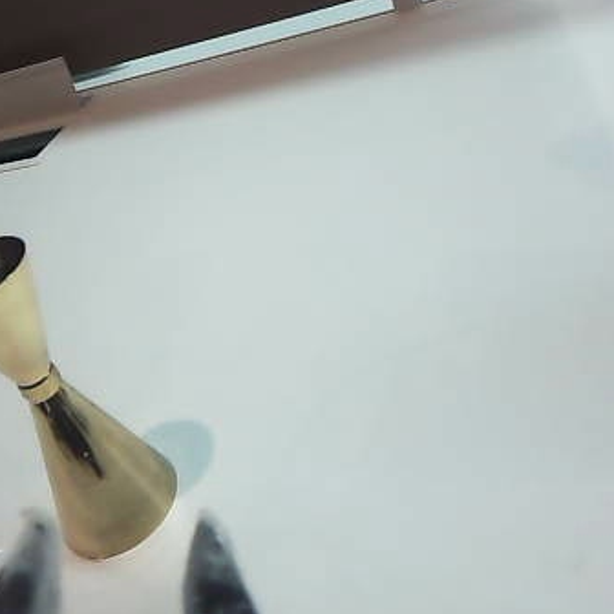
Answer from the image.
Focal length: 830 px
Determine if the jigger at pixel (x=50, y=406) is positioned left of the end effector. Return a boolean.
true
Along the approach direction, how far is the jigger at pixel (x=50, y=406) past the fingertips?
16.6 centimeters
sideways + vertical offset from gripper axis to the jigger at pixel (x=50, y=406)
left: 5.3 centimeters and down: 14.5 centimeters
